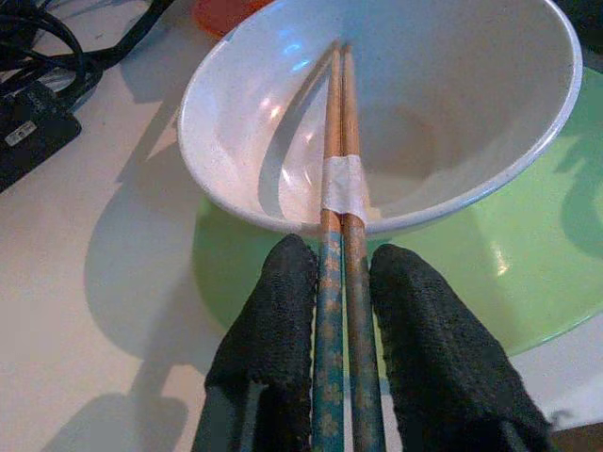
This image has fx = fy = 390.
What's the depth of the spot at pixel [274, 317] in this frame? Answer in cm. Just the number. 6.8
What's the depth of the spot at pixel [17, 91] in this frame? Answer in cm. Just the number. 35.9
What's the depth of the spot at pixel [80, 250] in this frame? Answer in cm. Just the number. 24.5
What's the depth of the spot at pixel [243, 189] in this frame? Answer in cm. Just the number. 16.8
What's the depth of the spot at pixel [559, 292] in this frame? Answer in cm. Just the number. 15.3
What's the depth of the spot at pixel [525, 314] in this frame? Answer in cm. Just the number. 15.1
